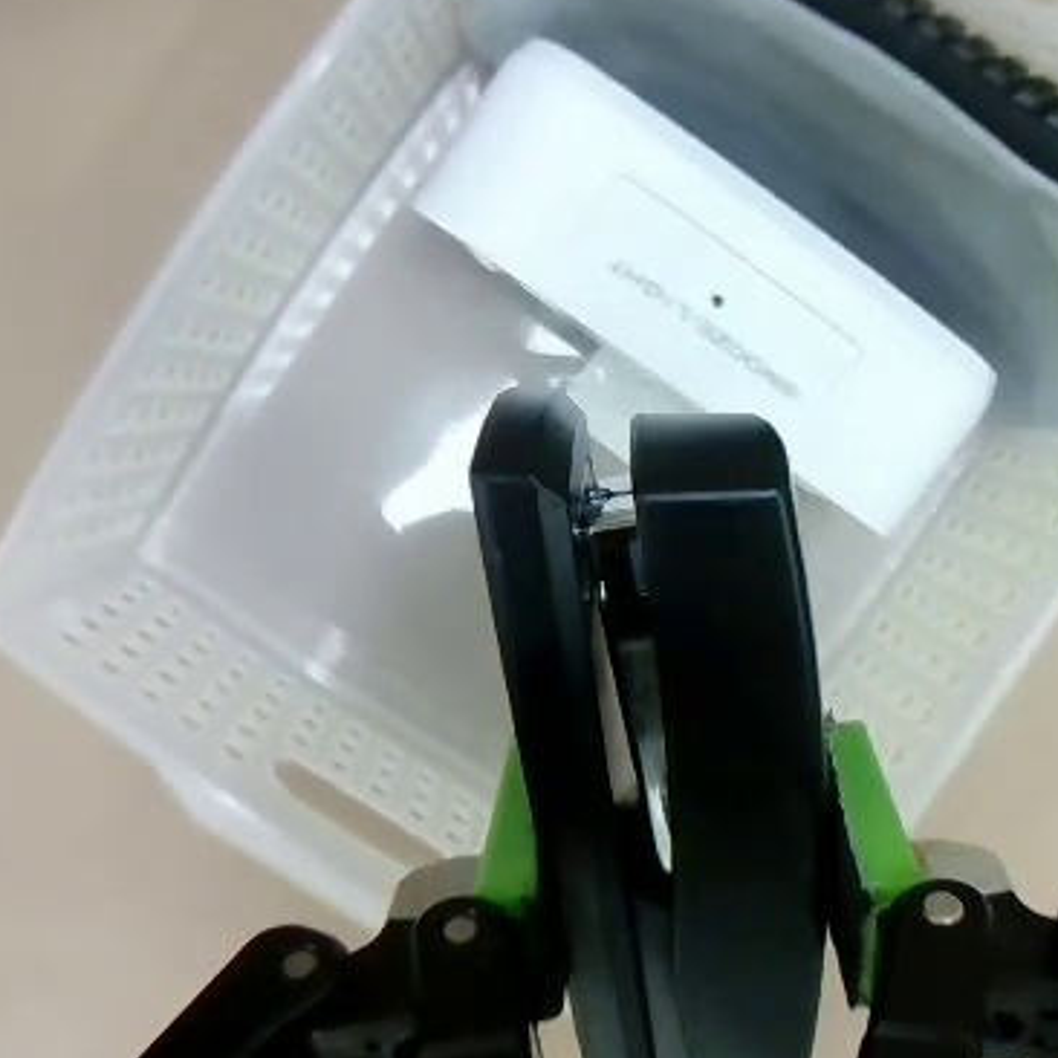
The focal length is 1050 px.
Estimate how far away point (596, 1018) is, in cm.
13.6
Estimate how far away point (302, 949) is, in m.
0.10
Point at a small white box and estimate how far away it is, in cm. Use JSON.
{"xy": [706, 322], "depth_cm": 21.9}
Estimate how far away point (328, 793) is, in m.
0.25
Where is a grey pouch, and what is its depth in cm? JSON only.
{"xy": [1007, 247], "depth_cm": 21.7}
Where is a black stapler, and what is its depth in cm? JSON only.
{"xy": [648, 724], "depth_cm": 12.7}
